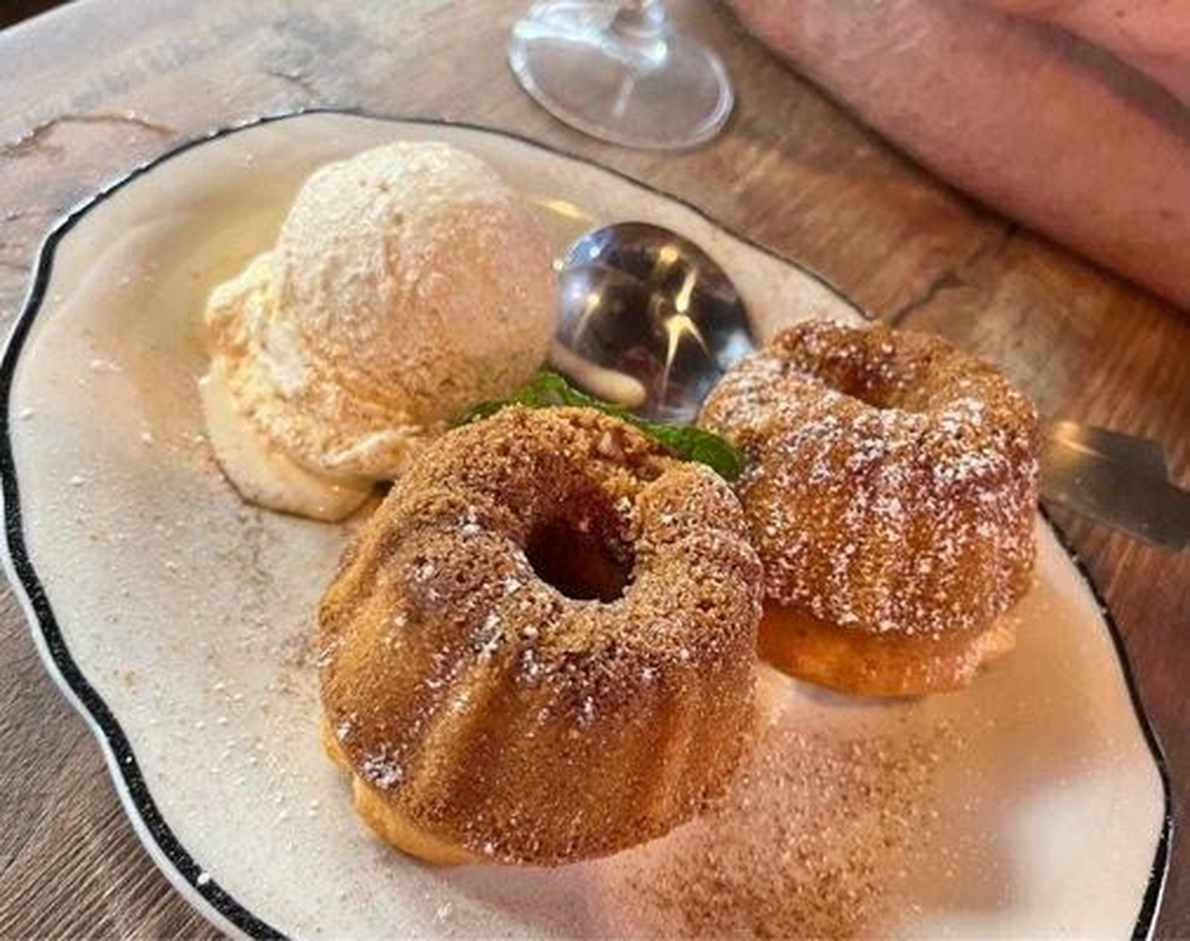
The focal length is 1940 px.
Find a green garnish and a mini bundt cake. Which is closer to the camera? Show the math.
Green garnish: at (659, 431), depth ≈ 37.6 cm
Mini bundt cake: at (542, 643), depth ≈ 32.0 cm
Compare the depths: 32.0 < 37.6
Answer: mini bundt cake
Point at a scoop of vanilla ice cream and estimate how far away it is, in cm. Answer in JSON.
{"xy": [384, 309], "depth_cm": 39.4}
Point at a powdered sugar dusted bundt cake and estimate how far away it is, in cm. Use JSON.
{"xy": [880, 502], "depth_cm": 37.4}
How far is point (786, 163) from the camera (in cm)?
53.7
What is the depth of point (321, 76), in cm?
50.1
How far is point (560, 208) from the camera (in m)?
0.462
